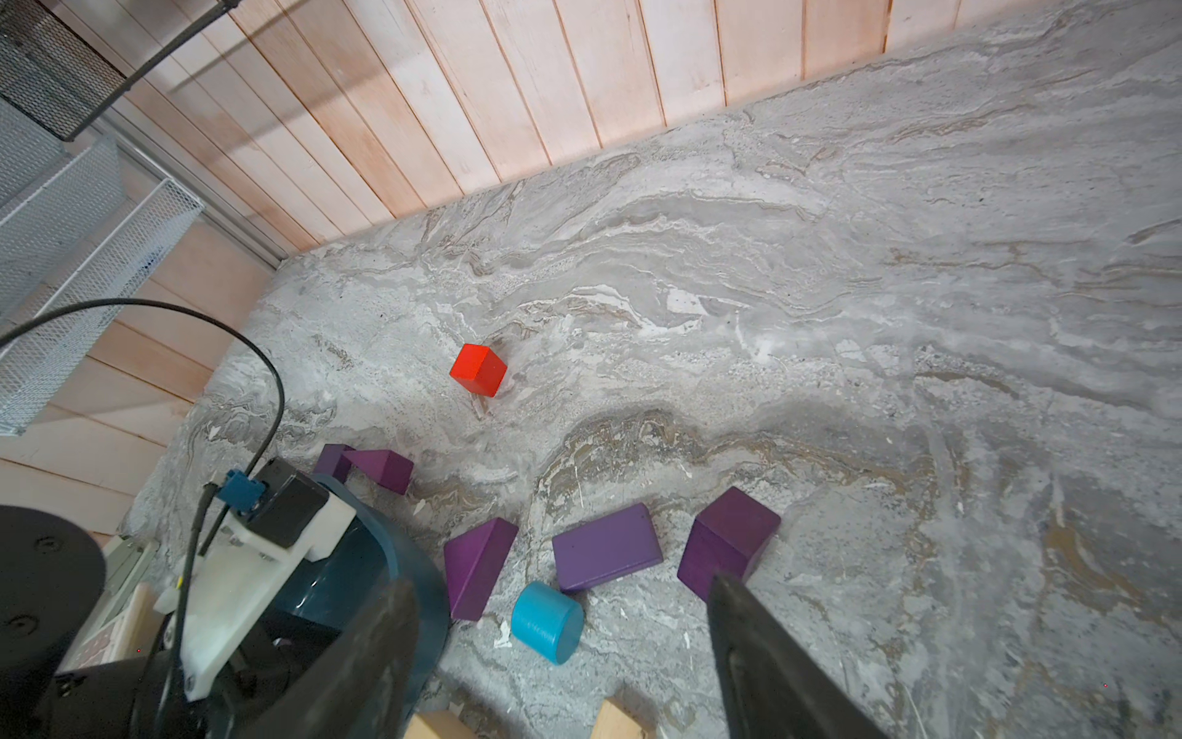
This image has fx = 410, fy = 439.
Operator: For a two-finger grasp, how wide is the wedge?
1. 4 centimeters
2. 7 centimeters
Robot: 1
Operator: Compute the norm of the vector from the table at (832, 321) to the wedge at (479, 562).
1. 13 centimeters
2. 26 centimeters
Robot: 2
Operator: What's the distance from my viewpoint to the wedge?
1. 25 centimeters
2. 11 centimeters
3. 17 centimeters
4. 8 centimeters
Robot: 1
